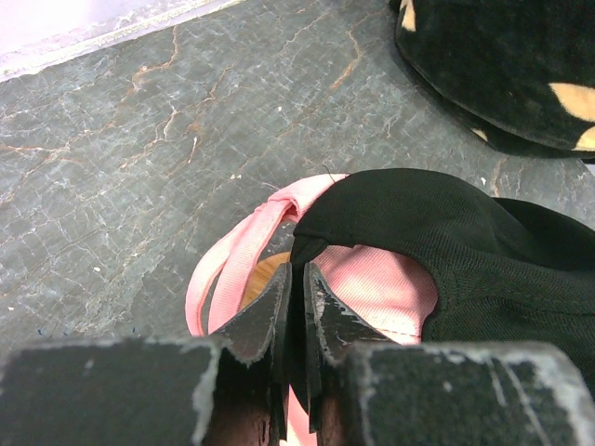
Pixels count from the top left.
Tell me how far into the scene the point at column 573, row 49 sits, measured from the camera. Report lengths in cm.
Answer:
It's roughly 35.3 cm from the lens.
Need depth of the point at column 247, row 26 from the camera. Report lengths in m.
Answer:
Approximately 0.471 m.
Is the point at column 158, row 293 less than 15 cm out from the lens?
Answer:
no
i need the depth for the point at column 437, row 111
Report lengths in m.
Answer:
The point at column 437, row 111 sits about 0.508 m away.
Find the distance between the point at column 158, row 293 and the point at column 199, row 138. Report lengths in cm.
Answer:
Just about 17.3 cm.
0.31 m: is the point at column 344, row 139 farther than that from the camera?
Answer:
yes
